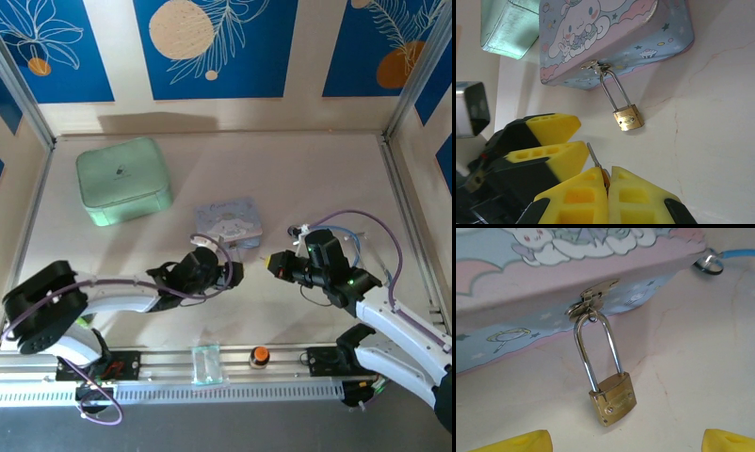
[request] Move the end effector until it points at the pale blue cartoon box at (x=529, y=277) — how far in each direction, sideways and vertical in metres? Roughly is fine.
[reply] 0.03 metres left, 0.07 metres up
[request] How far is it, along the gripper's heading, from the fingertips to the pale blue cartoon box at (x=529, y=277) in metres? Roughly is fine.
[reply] 0.01 metres
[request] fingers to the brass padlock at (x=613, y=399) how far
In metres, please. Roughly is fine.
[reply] 0.05 metres
